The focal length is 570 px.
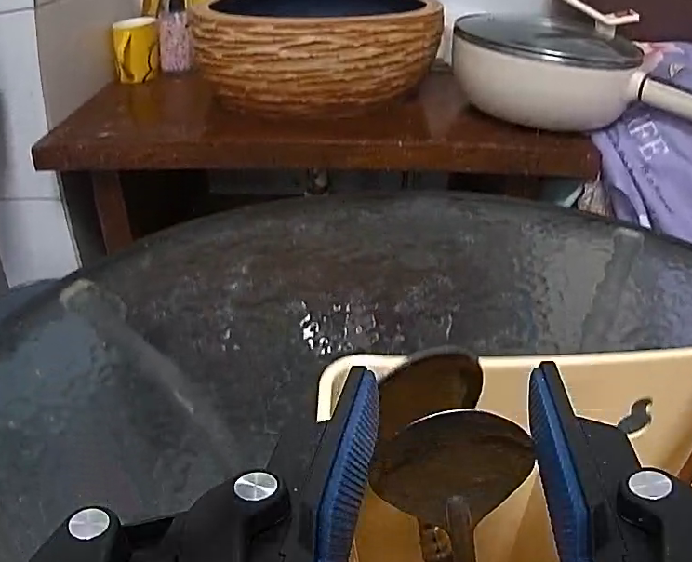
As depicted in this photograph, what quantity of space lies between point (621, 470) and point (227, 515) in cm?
6.1

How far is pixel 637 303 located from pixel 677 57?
533mm

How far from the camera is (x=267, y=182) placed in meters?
1.073

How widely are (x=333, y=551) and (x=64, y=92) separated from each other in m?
0.896

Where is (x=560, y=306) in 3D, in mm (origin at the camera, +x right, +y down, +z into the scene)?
(169, 22, 430)

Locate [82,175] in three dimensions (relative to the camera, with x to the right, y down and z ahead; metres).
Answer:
(-0.435, -0.158, 0.848)

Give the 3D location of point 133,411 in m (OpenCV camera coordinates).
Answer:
(-0.139, 0.084, 0.344)

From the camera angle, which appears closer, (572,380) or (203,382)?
(572,380)

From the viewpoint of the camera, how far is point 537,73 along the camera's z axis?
653mm

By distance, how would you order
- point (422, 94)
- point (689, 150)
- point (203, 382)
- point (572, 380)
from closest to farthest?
point (572, 380)
point (203, 382)
point (689, 150)
point (422, 94)

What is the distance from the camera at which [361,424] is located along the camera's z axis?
106 millimetres

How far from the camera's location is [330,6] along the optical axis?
2.993 feet

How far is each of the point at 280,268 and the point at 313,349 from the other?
10.5 cm

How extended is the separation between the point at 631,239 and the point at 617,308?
0.406ft

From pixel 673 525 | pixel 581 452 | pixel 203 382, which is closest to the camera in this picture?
pixel 673 525

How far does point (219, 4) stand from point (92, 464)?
754mm

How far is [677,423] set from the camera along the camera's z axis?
171 millimetres

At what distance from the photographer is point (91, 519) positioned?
74 mm

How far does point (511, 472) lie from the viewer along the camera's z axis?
0.447ft

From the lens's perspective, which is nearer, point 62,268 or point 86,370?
point 86,370

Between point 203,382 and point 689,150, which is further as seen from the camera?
point 689,150

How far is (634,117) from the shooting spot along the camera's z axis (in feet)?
2.303

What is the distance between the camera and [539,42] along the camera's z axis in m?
0.675
